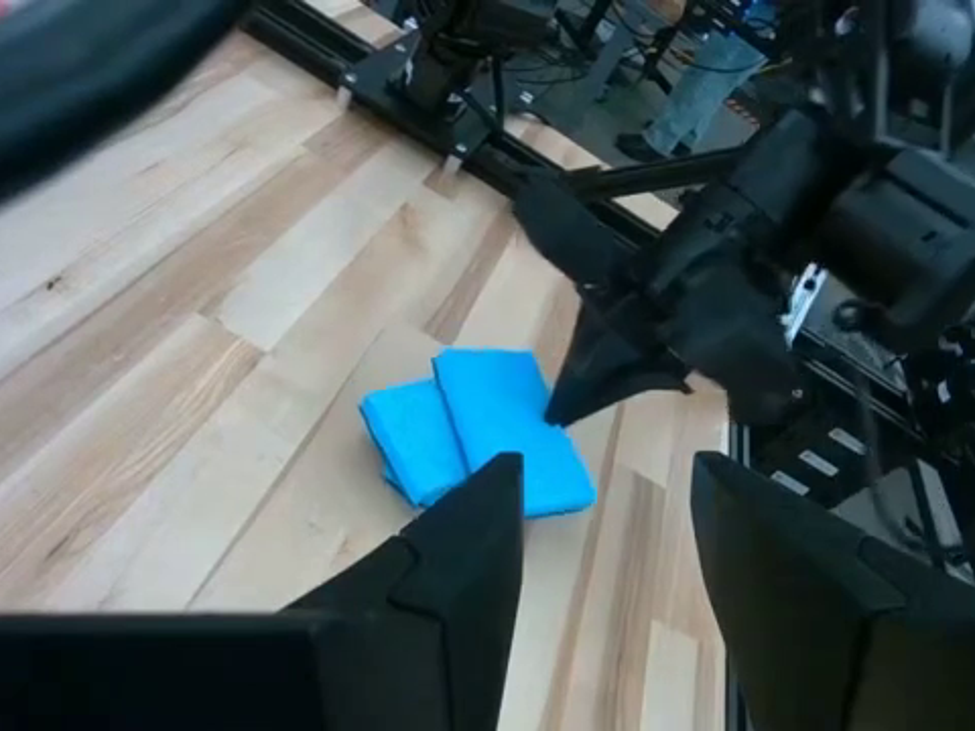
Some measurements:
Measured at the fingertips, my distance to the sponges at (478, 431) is 23.6 cm.
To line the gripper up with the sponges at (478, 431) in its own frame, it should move 4.9 cm left and 9.0 cm down.
